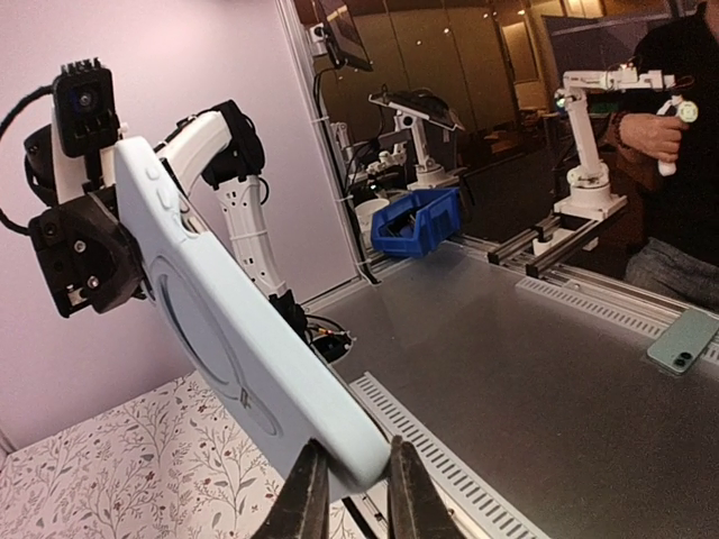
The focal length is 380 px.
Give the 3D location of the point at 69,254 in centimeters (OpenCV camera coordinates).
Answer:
(-16.5, -0.6, 17.8)

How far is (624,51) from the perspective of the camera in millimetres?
2331

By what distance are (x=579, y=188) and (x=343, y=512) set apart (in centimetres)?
87.8

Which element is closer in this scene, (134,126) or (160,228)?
(160,228)

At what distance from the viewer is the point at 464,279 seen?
2.541ft

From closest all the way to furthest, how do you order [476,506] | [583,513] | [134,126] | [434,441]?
[583,513]
[476,506]
[434,441]
[134,126]

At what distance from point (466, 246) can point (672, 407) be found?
0.64m

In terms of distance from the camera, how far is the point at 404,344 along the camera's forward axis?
63.6cm

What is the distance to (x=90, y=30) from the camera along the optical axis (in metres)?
0.53

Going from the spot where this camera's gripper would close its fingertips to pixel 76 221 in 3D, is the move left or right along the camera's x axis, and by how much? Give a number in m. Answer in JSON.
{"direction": "left", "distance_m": 0.144}

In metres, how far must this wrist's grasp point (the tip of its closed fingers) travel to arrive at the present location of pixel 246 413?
0.04

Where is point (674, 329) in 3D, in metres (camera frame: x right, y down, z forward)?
(0.469, 0.096, 0.423)

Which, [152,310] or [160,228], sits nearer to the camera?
[160,228]

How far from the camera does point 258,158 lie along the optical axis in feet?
1.83

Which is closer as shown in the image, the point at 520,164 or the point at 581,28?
the point at 581,28

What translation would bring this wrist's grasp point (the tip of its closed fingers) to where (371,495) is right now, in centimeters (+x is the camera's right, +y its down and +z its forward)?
(1.7, 21.0, 28.6)

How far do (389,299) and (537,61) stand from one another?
4563 mm

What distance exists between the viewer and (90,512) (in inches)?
16.07

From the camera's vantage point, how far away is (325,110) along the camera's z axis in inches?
30.37

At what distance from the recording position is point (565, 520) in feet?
0.91

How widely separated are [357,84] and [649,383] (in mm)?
3667

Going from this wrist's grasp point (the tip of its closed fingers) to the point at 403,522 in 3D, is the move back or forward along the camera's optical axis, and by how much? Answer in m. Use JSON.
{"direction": "back", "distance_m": 0.035}

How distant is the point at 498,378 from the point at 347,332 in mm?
309

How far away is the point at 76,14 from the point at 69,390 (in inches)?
31.44

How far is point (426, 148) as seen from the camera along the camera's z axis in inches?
53.91

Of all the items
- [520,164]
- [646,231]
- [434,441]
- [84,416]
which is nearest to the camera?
[434,441]

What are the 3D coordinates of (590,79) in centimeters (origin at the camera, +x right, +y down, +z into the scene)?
(51.1, -40.3, 66.1)
